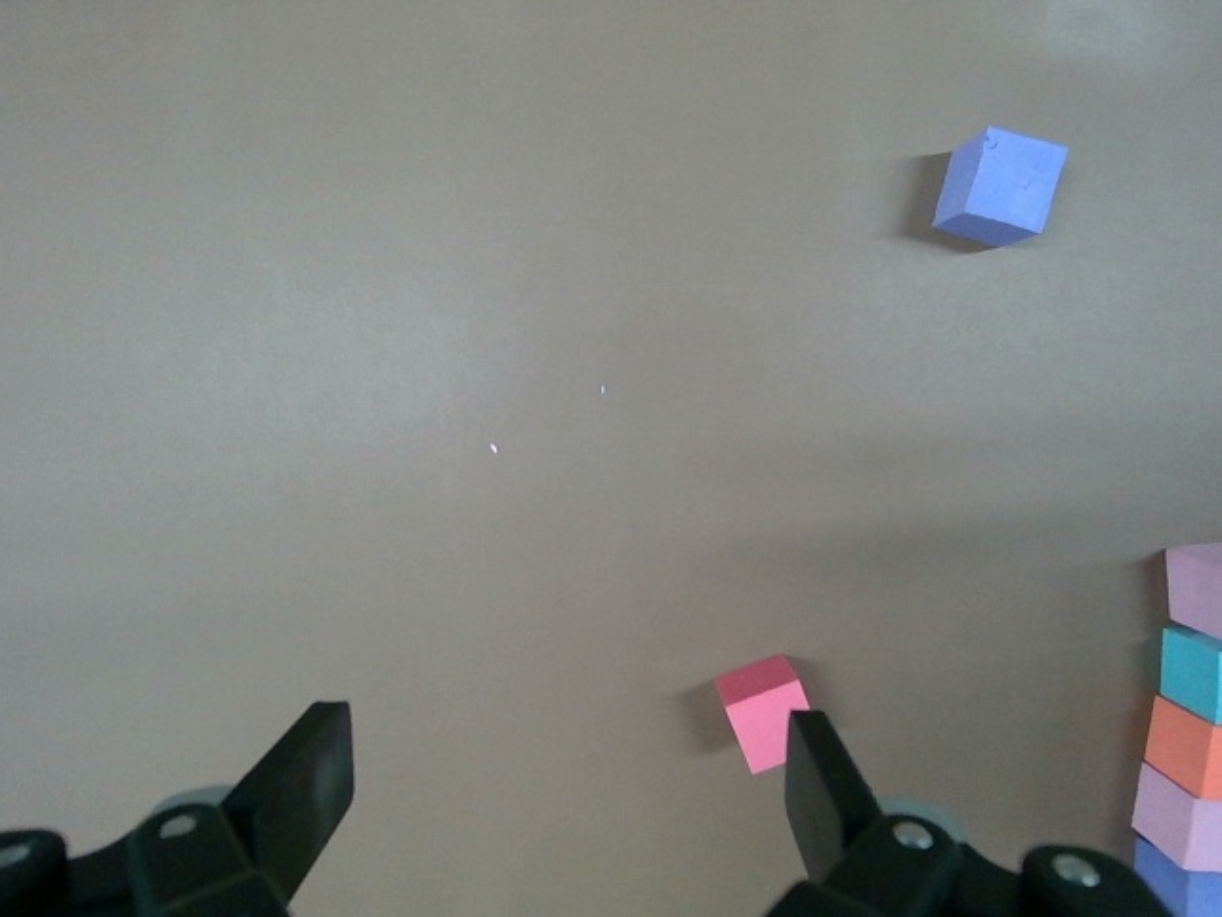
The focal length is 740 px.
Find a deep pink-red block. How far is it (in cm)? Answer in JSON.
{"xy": [764, 711], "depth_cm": 56.4}
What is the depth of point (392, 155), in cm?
57.7
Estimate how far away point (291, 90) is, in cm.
57.2
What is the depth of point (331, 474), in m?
0.60
